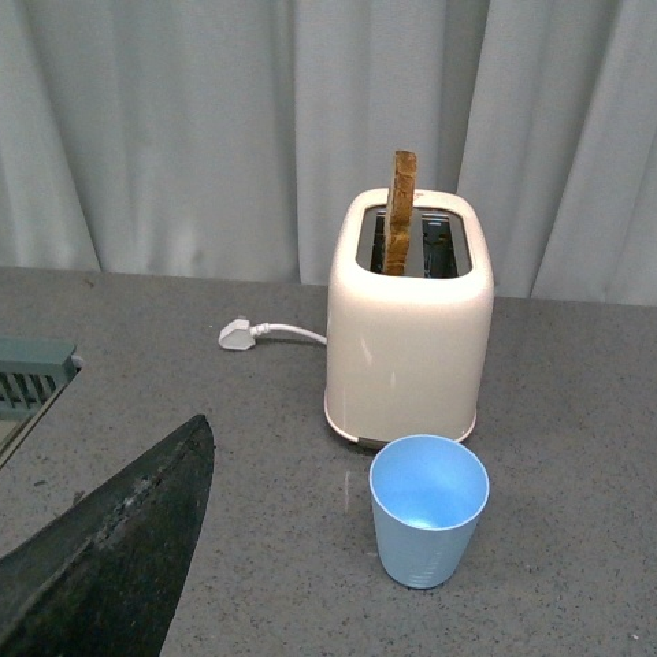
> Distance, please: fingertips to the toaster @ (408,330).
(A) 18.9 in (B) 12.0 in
(B)
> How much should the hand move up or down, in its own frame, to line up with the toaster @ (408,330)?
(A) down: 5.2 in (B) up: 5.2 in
(A)
